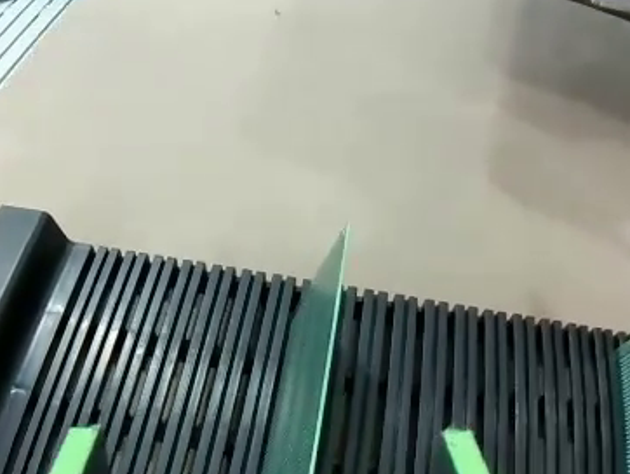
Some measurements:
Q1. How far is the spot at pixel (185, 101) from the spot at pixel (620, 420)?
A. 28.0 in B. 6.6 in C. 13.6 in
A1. C.

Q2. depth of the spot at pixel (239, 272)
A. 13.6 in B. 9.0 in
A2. A.

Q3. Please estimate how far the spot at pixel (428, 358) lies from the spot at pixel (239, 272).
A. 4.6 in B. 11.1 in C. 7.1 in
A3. A.

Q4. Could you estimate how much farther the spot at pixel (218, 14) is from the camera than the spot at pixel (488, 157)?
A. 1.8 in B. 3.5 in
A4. B.

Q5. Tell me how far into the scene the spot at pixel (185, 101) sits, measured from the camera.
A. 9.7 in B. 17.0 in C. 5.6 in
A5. B.

